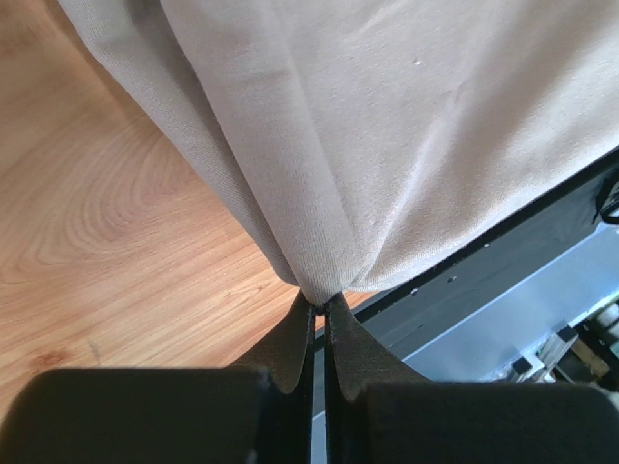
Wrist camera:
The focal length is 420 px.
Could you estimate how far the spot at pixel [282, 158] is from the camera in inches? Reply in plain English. It's about 5.3 inches away.
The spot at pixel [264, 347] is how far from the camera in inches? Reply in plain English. 3.5 inches or so.
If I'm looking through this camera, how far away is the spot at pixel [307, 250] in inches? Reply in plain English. Depth: 5.2 inches.
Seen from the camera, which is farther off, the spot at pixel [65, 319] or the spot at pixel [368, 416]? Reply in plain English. That would be the spot at pixel [65, 319].
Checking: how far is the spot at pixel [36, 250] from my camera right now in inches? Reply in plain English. Approximately 5.8 inches.
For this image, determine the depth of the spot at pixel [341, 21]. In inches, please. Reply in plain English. Maybe 5.2 inches.
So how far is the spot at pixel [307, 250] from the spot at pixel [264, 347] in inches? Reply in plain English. 1.9 inches
